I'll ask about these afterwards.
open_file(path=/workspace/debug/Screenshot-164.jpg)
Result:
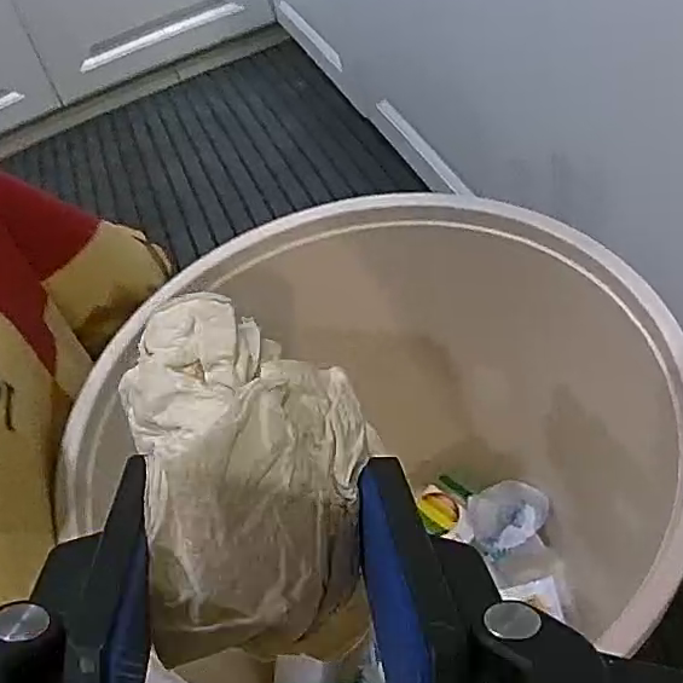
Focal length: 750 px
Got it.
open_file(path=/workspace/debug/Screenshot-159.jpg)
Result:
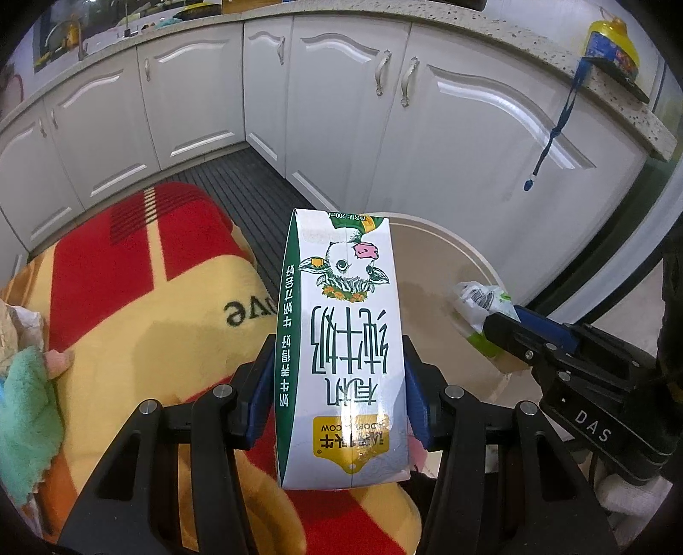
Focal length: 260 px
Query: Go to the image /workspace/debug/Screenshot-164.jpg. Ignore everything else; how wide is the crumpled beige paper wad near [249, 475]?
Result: Approximately 3.4 cm
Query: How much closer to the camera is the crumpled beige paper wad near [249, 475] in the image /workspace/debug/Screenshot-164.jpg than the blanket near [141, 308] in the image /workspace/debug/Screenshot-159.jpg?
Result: 3.5 cm
